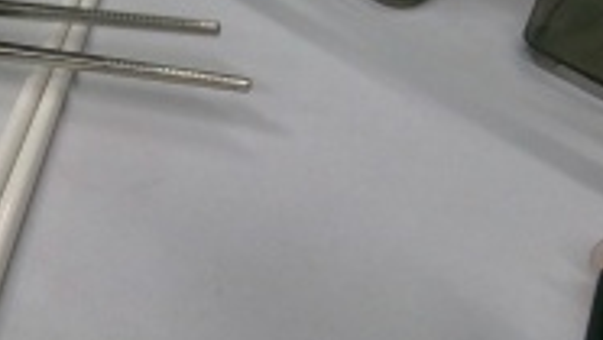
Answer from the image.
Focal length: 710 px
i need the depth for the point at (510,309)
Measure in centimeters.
Approximately 16 centimeters.

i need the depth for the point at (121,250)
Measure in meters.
I'd say 0.16 meters.

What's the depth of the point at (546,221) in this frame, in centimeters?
Close to 17 centimeters.

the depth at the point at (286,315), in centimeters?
Maybe 15 centimeters.

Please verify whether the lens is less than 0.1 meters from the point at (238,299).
no

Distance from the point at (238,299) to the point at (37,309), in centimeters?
Roughly 5 centimeters in a straight line.

